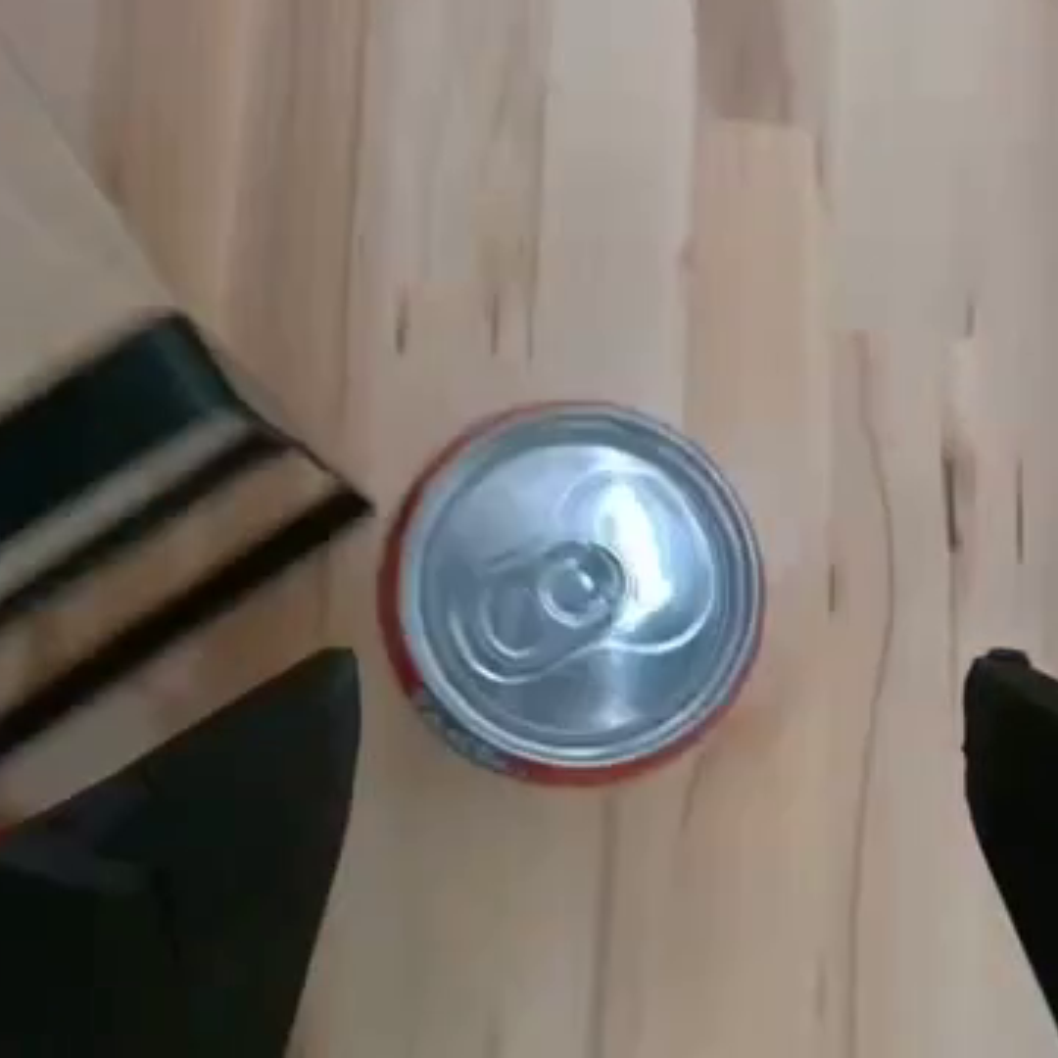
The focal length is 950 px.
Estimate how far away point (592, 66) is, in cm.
27.9
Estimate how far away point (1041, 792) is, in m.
0.087
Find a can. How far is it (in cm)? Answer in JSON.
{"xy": [574, 592], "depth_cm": 13.7}
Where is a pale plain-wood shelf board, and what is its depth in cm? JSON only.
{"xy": [959, 245], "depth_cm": 27.7}
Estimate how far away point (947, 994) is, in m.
0.246
